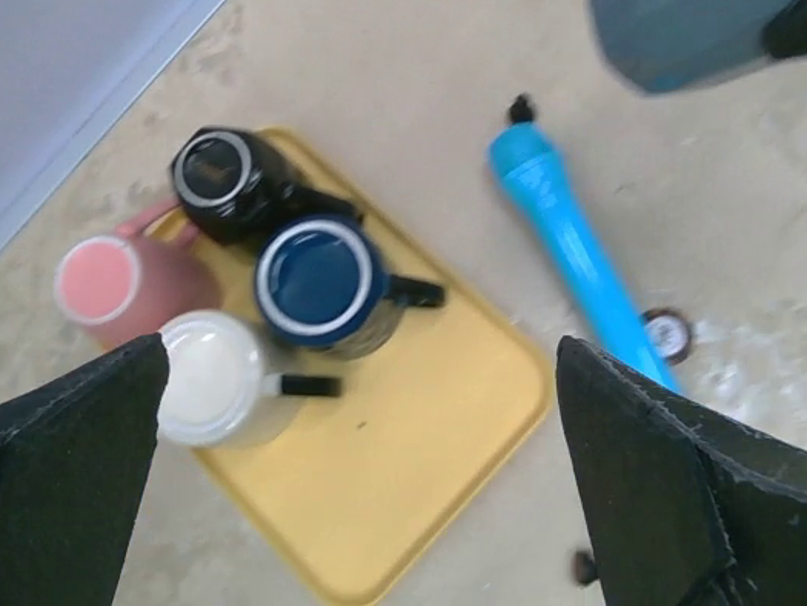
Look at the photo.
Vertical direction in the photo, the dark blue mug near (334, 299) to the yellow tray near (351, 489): down.
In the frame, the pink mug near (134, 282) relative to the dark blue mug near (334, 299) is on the left.
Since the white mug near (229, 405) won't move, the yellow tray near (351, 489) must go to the left in the image to meet it.
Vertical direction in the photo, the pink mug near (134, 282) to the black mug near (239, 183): up.
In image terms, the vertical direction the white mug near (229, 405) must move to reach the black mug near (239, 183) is up.
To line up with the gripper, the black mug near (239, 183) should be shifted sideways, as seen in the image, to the right.
